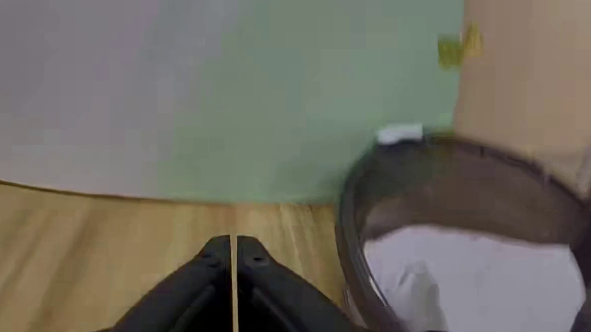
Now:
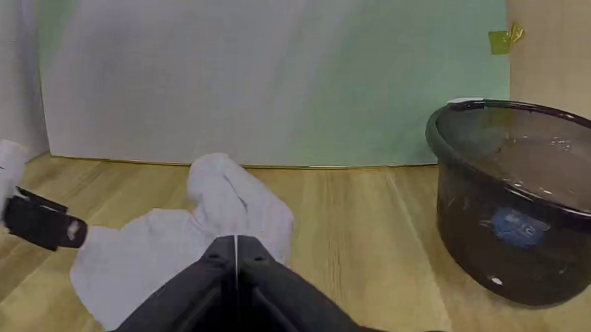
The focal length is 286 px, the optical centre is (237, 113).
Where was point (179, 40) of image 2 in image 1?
[26, 30]
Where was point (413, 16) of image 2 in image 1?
[342, 13]
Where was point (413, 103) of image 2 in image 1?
[328, 127]
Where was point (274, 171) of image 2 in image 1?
[143, 202]
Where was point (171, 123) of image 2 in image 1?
[22, 136]
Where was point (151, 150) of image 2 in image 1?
[6, 166]
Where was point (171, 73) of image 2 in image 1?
[17, 73]
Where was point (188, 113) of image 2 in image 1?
[39, 125]
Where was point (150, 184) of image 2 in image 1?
[0, 214]
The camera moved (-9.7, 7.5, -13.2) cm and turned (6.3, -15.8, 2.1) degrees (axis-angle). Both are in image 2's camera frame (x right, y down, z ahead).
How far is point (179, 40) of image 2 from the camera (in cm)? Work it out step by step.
Same point in image 1: (26, 30)
Lens distortion: too large to triangulate
Depth ≈ 56.1 cm
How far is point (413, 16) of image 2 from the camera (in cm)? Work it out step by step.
Same point in image 1: (342, 13)
Lens distortion: too large to triangulate
Depth ≈ 45.5 cm
